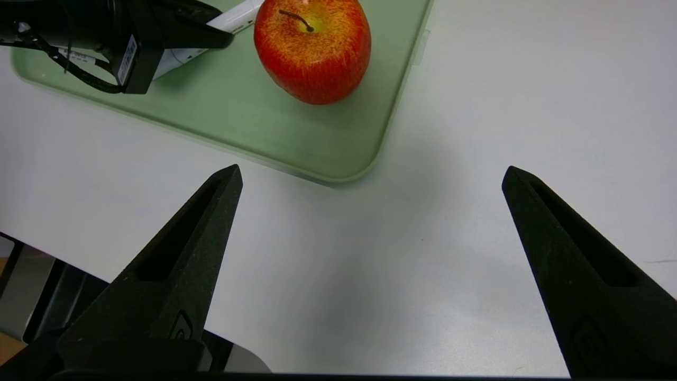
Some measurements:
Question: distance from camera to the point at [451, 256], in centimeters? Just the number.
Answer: 24.6

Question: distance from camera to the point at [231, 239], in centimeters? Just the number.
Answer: 27.9

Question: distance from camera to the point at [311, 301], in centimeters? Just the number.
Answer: 26.0

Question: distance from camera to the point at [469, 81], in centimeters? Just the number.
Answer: 26.0

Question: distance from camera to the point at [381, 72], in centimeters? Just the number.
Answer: 27.1

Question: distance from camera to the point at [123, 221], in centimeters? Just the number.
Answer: 30.1

